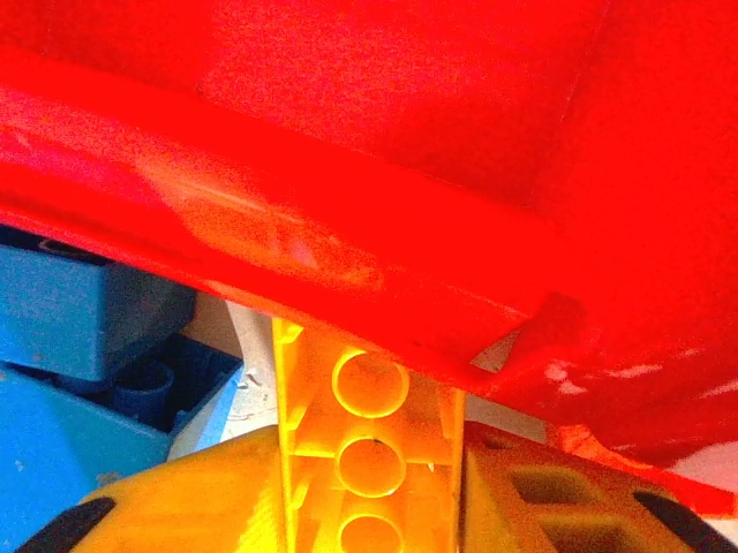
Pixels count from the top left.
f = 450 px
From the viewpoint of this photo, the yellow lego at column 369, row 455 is 8.1 cm away.
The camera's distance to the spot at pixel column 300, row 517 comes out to 8.1 cm.
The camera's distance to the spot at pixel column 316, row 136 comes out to 8.7 cm.
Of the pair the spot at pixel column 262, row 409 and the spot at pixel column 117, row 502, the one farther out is the spot at pixel column 262, row 409.
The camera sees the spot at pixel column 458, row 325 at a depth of 5.5 cm.
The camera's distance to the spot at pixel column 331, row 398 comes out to 8.2 cm.
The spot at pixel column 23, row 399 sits 7.4 cm from the camera.
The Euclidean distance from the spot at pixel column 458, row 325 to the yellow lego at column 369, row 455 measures 3.8 cm.
